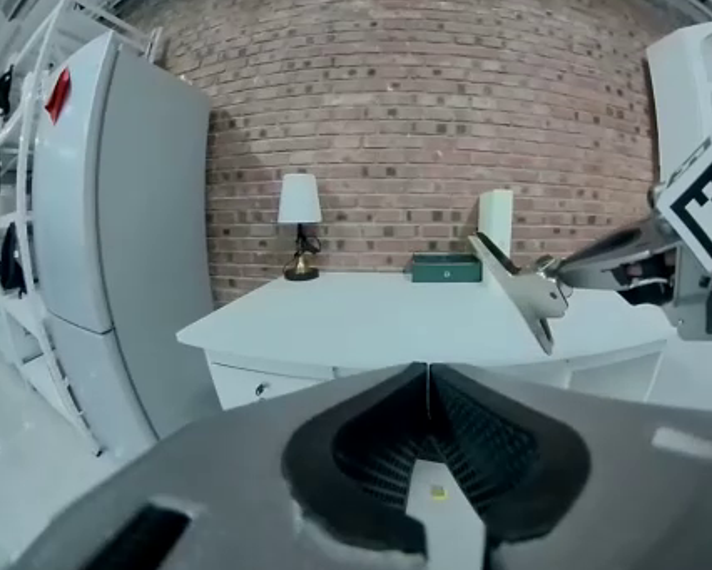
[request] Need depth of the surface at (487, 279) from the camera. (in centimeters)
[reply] That's 75.7 cm.
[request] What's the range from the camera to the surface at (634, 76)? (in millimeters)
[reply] Depth: 479 mm.
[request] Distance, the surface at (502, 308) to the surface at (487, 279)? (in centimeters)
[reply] 18.2 cm
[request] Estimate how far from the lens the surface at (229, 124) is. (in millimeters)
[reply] Estimated at 998 mm.
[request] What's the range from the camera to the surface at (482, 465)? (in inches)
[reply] Around 2.9 in.
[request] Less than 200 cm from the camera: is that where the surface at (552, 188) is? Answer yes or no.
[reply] Yes
